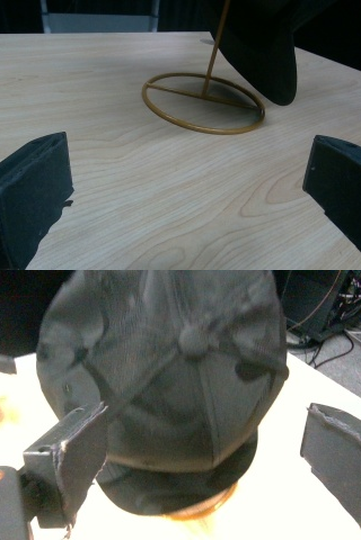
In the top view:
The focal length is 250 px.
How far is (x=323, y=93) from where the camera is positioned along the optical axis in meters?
0.41

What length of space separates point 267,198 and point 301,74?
37.1 centimetres

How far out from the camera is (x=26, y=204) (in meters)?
0.06

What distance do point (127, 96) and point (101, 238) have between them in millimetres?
190

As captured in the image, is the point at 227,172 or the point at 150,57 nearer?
the point at 227,172

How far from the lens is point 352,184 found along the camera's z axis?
2.79 inches

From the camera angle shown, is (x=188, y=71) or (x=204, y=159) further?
(x=188, y=71)

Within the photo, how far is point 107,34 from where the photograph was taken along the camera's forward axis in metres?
0.51

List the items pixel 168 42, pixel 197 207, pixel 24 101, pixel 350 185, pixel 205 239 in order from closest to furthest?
pixel 350 185, pixel 205 239, pixel 197 207, pixel 24 101, pixel 168 42

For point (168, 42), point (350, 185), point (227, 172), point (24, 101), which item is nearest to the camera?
point (350, 185)

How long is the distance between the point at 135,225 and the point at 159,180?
0.147 feet

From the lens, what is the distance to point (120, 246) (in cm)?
14.6

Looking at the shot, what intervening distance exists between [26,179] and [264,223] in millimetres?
163

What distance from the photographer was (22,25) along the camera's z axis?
1.39 m

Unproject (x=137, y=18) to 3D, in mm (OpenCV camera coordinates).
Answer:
(-319, -853, 1767)

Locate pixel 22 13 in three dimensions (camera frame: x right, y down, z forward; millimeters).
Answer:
(-918, -710, 1352)

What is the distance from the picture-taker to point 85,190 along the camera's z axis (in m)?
0.17

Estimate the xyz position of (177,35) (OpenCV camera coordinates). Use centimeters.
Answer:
(-0.8, -24.3, 59.5)

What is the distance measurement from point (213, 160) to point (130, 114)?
106mm

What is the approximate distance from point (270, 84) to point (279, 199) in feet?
0.38

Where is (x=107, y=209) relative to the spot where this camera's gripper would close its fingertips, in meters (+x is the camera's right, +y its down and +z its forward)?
(-0.052, 0.044, 0.051)

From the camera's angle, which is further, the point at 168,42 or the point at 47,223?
the point at 168,42

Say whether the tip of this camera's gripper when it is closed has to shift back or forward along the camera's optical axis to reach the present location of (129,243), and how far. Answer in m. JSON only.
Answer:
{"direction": "forward", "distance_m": 0.035}

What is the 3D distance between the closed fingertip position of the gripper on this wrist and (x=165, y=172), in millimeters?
94

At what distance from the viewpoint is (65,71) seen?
1.083 feet

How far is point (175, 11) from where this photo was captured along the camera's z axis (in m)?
2.34

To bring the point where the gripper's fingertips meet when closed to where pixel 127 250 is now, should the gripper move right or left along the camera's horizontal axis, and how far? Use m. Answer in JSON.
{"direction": "left", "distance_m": 0.034}
